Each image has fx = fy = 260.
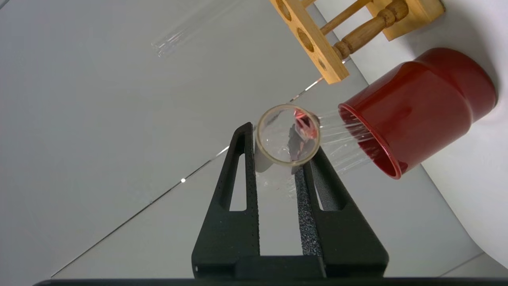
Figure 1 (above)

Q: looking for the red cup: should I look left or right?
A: Right.
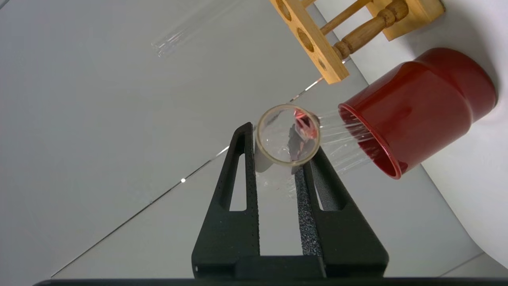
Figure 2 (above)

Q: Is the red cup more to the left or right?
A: Right.
